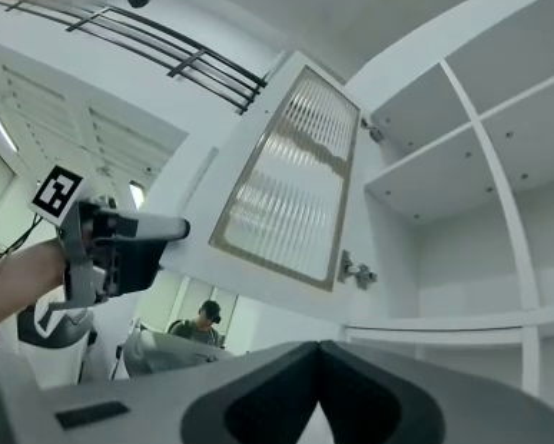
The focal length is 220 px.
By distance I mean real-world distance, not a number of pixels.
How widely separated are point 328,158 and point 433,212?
0.311m

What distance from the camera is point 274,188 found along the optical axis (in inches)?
14.61

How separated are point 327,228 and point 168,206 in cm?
131.1

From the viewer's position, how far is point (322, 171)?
0.435 metres

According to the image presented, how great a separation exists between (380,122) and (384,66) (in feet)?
4.385

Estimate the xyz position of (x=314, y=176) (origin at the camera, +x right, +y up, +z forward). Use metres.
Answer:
(0.073, 0.091, 0.421)

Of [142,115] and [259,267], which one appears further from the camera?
[142,115]

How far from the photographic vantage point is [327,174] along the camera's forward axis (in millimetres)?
439

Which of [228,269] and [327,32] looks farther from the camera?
[327,32]

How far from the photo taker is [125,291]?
0.244m

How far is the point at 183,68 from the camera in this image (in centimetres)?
196.9

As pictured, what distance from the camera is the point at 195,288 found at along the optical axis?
209.28 inches

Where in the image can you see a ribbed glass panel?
[291, 179]

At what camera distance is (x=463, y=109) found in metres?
0.454

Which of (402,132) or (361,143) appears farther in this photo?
(402,132)

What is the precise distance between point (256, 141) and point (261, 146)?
1.4 centimetres

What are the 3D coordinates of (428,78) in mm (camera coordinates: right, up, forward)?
(400, 412, 445)

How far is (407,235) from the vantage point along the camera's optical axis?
0.500 metres
